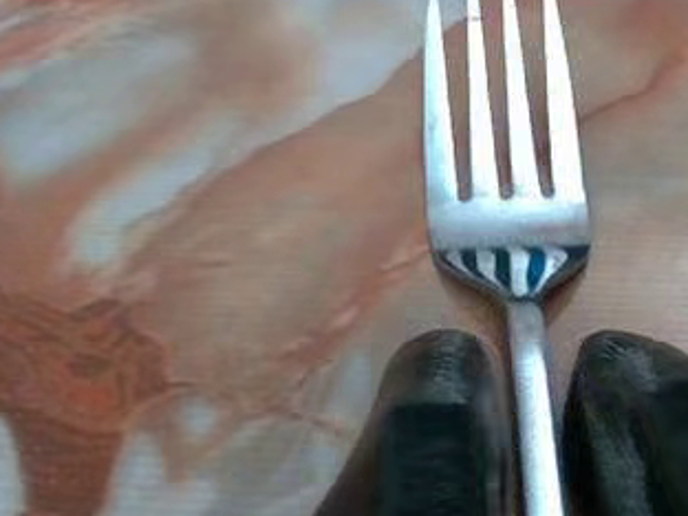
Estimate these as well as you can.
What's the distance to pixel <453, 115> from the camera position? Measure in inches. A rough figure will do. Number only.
6
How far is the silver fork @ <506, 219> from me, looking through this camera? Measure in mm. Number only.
129
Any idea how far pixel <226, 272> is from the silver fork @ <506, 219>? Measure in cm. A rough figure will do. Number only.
4
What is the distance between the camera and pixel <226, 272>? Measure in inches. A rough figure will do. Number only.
5
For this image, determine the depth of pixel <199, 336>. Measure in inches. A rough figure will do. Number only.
5
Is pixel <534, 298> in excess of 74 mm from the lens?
Yes.
